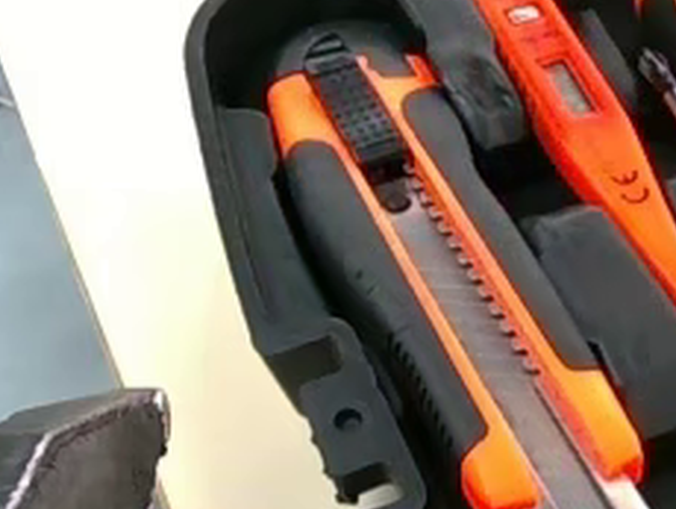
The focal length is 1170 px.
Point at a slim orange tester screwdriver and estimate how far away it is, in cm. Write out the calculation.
Location: (595, 142)
Opposite edges: (579, 194), (650, 158)
Span in the image = √((650 − 579)² + (194 − 158)²) = 80 px
True span ≈ 1.6 cm
Depth = focal length × true span ÷ span in the image = 1170 × 1.6 ÷ 80 = 23.4 cm
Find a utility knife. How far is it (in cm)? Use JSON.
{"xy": [468, 310], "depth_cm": 21.5}
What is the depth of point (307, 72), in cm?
24.6
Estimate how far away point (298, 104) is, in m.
0.24
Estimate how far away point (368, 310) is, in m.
0.21
